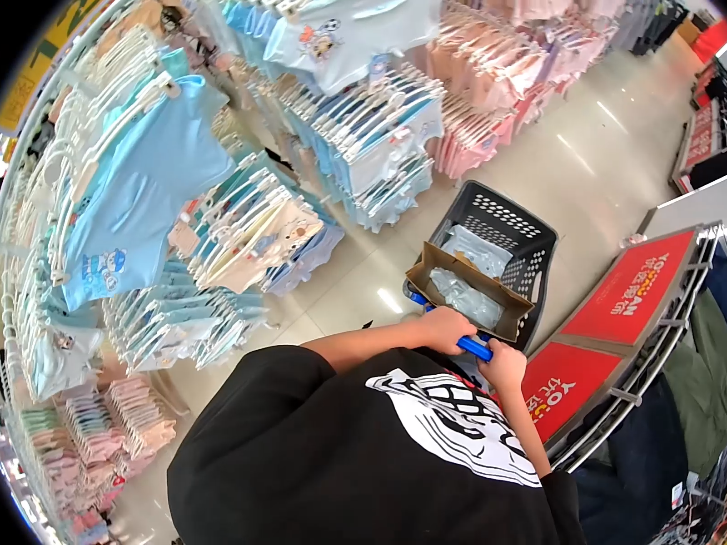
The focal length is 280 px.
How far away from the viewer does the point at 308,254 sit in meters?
0.889

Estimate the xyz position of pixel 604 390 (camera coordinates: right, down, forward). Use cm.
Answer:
(67.0, 32.4, 51.7)

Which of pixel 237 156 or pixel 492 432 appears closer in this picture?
pixel 492 432

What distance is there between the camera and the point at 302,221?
610 millimetres

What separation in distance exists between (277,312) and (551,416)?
1268 mm

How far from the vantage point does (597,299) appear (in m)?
0.938

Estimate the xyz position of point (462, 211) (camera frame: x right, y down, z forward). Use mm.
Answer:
(402, -255, 1089)

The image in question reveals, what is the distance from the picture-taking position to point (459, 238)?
1206mm

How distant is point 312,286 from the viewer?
1.356m

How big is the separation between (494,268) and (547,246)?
0.394 metres

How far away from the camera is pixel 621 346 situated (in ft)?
1.845

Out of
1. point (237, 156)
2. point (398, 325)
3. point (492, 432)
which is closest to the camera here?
point (492, 432)

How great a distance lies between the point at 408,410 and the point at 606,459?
2.366 feet

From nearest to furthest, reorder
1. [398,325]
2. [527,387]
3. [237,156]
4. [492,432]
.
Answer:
[492,432]
[398,325]
[237,156]
[527,387]

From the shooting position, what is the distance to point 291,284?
95.4 cm

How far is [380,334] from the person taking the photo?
421 mm

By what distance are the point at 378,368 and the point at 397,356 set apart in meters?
0.059

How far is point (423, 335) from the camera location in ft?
1.455

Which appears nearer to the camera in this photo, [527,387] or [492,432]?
[492,432]

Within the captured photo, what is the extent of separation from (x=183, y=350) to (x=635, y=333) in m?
1.391

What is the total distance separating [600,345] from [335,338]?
2.765 ft

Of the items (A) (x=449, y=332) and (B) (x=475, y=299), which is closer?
(A) (x=449, y=332)

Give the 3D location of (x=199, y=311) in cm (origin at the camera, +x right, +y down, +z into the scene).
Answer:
(-43.8, 9.4, 65.2)
